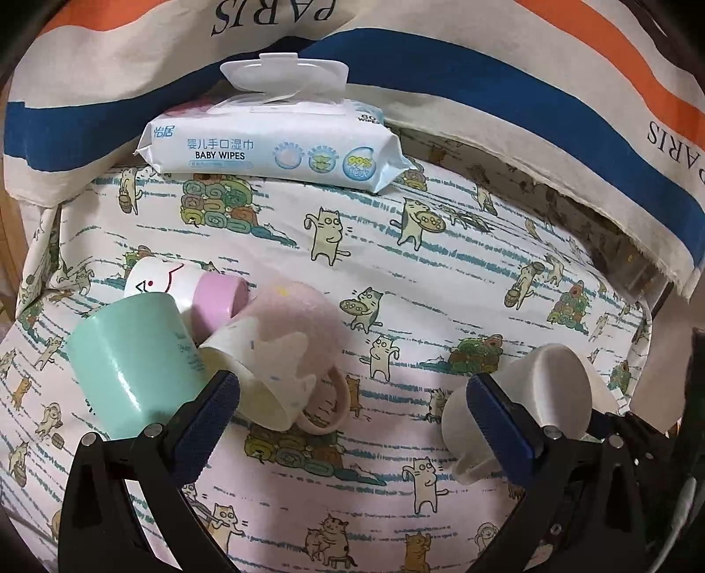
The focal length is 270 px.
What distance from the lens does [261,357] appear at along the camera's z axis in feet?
0.474

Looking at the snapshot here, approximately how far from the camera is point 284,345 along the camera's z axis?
6.23 inches

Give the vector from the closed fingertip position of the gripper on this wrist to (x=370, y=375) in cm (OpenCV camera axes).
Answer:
(1.9, 4.3, 12.1)

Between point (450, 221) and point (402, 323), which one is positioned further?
point (402, 323)

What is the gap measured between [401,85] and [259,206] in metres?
0.174

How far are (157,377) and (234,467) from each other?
0.094 meters

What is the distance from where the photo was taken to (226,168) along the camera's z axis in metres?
0.169

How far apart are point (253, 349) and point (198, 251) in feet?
0.457

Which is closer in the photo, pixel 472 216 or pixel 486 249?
pixel 486 249

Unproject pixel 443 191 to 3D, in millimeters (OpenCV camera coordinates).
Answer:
(99, -111, 265)

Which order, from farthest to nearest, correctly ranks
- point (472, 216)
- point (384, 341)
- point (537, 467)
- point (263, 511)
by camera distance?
point (384, 341), point (472, 216), point (263, 511), point (537, 467)

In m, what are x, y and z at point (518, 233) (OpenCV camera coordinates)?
(0.183, -0.066, 0.250)

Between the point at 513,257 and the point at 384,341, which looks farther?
the point at 384,341

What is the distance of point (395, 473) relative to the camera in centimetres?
17.8

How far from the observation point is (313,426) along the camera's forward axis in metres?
0.180

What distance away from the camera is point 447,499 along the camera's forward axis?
0.535 feet

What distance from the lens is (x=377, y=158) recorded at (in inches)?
6.76

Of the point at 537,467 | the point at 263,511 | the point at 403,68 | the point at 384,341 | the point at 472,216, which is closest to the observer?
the point at 537,467

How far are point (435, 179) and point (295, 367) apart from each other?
0.242m

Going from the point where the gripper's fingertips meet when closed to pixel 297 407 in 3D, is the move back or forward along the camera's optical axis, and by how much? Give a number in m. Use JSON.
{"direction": "forward", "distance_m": 0.027}

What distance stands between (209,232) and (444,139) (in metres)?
0.284

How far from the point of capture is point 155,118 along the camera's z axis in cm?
14.1

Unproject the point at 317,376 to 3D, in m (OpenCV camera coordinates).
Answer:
(-0.023, 0.055, 0.177)

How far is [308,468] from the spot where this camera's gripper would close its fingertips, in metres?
0.105

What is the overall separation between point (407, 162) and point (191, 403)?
19.8 cm

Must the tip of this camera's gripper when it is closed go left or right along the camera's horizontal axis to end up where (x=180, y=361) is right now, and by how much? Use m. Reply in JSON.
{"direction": "left", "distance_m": 0.092}

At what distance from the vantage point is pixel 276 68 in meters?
0.146
